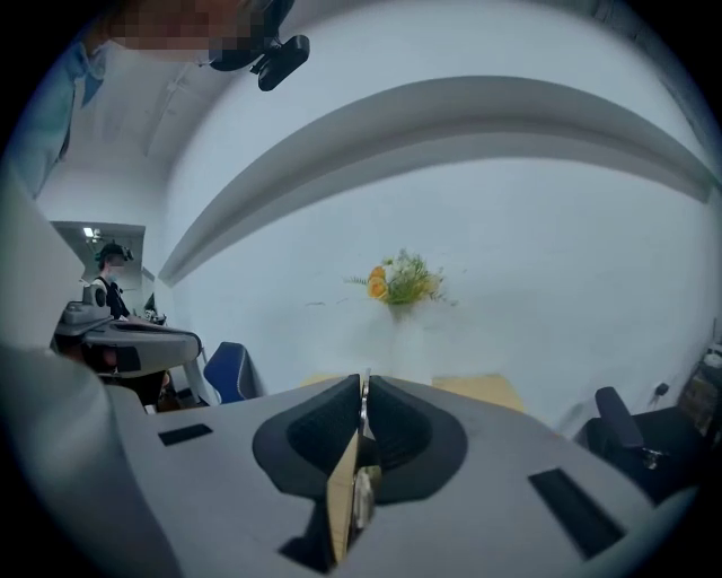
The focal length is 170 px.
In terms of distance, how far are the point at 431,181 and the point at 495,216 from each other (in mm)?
200

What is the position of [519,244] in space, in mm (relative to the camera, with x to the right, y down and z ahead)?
(406, -114, 342)

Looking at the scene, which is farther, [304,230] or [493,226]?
[304,230]

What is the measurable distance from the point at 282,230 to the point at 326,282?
296 millimetres

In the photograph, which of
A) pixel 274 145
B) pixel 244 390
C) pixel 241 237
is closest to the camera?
pixel 274 145

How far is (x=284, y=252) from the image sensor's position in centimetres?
61.6

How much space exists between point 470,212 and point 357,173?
14.54 inches

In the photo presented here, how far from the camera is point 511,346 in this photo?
0.356 metres

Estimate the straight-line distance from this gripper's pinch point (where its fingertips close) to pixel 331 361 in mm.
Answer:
506

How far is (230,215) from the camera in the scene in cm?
72.6

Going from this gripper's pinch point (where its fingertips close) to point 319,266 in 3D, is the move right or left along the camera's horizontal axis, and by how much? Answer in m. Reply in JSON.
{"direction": "left", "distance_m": 0.137}

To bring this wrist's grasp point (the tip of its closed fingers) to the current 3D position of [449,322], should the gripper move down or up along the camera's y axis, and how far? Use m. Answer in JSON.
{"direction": "down", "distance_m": 0.037}

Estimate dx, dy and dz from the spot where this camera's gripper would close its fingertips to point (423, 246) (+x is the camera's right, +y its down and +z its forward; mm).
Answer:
(170, -165, 329)

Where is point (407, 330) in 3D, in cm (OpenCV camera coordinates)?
(9.5, 8.8, 34.6)

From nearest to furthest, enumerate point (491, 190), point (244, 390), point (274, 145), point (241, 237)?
point (491, 190) → point (274, 145) → point (244, 390) → point (241, 237)

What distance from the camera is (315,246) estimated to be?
0.562 m

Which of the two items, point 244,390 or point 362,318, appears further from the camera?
point 244,390

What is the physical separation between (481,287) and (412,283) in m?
0.220

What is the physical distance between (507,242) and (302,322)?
683 mm

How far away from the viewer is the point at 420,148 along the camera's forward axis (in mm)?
418

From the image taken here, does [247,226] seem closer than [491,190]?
No

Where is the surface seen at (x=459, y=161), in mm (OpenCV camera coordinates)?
(277, -362, 382)

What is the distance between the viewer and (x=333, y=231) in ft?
1.752

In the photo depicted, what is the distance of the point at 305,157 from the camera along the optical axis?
489mm

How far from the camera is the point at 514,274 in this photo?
13.83 inches

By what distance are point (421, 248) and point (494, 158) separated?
35.8cm

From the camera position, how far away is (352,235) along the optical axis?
0.510 m
